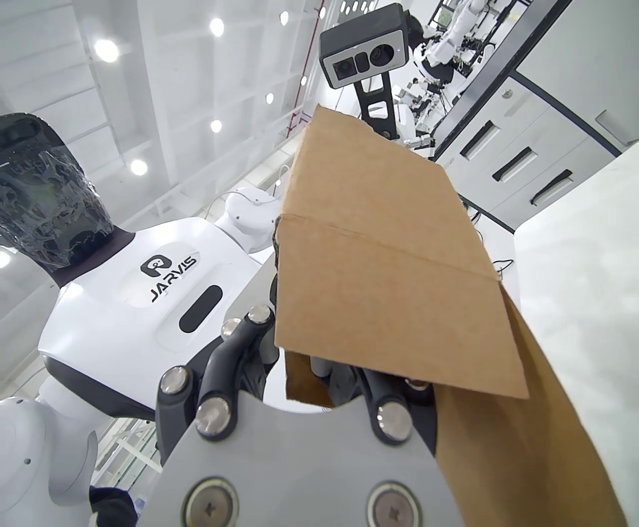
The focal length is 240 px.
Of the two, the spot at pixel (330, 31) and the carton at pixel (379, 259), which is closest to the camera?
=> carton at pixel (379, 259)
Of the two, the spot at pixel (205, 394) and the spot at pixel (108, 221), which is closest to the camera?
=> spot at pixel (205, 394)
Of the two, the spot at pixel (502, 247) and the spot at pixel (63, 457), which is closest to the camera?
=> spot at pixel (63, 457)
